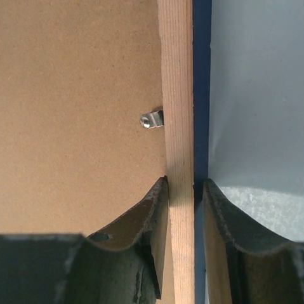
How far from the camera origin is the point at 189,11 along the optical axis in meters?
0.106

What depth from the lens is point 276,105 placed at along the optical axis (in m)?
0.114

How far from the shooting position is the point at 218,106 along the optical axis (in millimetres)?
129

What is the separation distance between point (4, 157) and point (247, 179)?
8.24 inches

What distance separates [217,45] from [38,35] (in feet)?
0.363

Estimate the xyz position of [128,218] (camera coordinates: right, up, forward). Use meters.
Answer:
(-0.007, -0.022, 0.091)

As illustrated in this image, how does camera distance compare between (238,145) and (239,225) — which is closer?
(239,225)

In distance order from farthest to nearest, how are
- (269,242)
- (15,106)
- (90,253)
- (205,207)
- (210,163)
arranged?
(15,106), (210,163), (205,207), (269,242), (90,253)

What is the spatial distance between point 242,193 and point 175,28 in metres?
0.088

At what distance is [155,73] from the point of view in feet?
0.448

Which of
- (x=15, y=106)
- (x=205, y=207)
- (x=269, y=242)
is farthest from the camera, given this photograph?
(x=15, y=106)

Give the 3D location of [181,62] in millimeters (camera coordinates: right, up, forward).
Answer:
(13, 38, 116)

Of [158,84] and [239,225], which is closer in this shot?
[239,225]

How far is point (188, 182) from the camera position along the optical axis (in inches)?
5.45

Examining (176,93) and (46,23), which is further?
(46,23)

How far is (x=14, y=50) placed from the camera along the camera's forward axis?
7.38 inches

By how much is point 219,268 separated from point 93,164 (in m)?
0.135

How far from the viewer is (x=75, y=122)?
0.183 metres

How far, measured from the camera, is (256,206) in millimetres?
140

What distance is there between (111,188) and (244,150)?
9.7 cm

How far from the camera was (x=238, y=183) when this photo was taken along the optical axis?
0.140 metres

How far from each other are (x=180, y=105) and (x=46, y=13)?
9.7 cm

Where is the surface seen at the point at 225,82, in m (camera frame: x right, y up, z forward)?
(0.034, 0.032, 0.122)
